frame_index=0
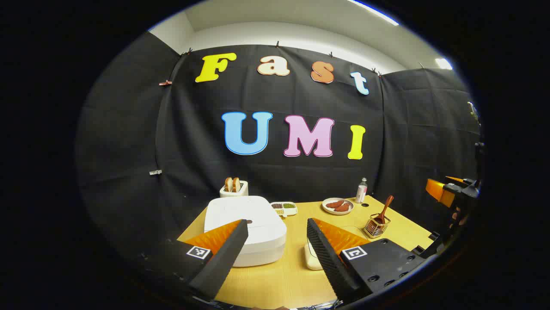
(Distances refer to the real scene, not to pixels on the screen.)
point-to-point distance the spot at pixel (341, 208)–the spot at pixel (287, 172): 444 mm.
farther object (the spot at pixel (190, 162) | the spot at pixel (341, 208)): The spot at pixel (190, 162).
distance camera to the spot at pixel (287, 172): 917 mm.
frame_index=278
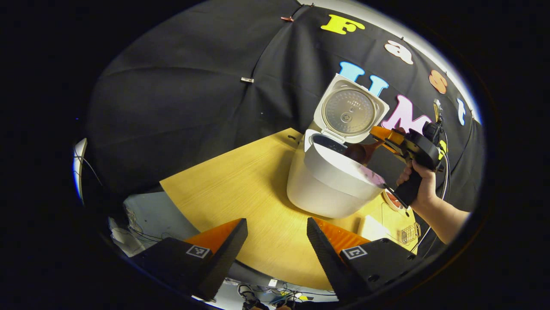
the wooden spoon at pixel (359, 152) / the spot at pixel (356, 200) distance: 162 mm.
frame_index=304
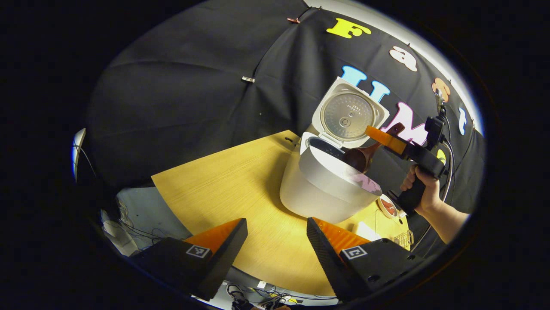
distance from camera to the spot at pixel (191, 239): 83 mm.
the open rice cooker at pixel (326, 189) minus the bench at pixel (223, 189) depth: -56 mm.
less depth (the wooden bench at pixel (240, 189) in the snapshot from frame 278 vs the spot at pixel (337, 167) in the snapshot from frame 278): The spot at pixel (337, 167) in the snapshot from frame 278.
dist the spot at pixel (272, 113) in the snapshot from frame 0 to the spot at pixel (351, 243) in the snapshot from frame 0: 876 mm.
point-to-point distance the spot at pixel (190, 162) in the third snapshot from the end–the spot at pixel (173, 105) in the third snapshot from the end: 524 mm.
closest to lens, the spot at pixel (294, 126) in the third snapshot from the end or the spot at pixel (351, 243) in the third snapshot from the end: The spot at pixel (351, 243) in the third snapshot from the end.
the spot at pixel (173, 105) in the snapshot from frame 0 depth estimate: 741 mm.
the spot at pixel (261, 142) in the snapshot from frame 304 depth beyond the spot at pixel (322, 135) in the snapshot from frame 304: 84 mm.
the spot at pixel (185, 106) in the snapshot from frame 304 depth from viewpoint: 552 mm.
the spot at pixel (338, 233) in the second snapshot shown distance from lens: 98 mm.
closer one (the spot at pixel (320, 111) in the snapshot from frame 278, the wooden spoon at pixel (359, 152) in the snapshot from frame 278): The wooden spoon at pixel (359, 152) in the snapshot from frame 278.
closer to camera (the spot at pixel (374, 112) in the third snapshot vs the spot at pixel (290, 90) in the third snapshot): The spot at pixel (374, 112) in the third snapshot.
